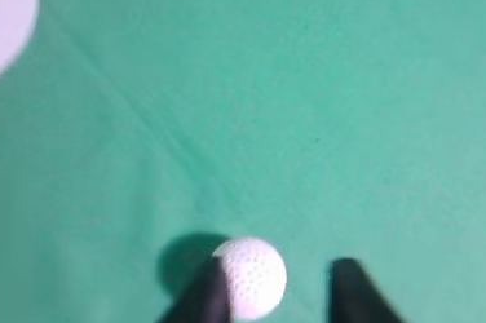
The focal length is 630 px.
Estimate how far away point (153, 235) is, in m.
0.340
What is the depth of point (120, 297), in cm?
32.9
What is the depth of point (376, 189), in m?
0.354
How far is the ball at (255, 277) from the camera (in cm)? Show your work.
Actual size ≈ 3.8 cm
Opposite edges: (243, 238), (266, 314)
Size in pixels = √((266 - 243)² + (314 - 238)²) = 79 px
Depth = focal length · actual size / size in pixels = 630 · 3.8 / 79 = 30.3 cm
